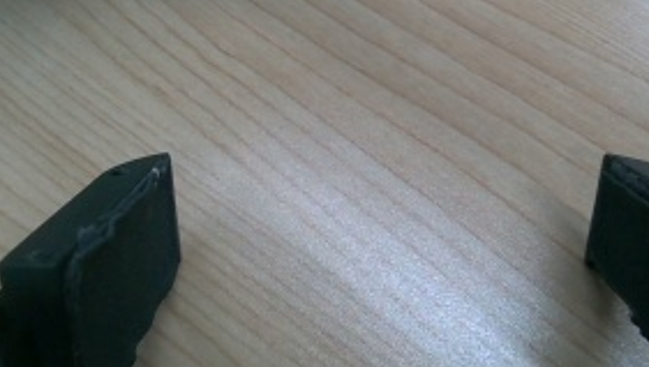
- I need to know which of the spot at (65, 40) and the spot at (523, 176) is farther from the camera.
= spot at (65, 40)
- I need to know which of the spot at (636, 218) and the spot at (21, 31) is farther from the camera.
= spot at (21, 31)
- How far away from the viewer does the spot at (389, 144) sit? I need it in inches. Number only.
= 4.5
